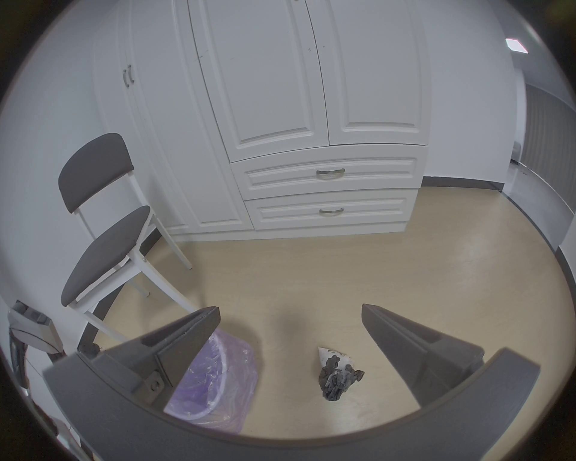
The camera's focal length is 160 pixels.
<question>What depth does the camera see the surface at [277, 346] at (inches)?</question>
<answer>17.5in.</answer>
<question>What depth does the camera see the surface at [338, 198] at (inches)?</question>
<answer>25.3in.</answer>
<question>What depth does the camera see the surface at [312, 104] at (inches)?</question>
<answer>16.8in.</answer>
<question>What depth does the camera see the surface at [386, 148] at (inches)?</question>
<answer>18.5in.</answer>
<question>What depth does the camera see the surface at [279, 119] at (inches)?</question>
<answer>18.6in.</answer>
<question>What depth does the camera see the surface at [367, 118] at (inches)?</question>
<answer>16.7in.</answer>
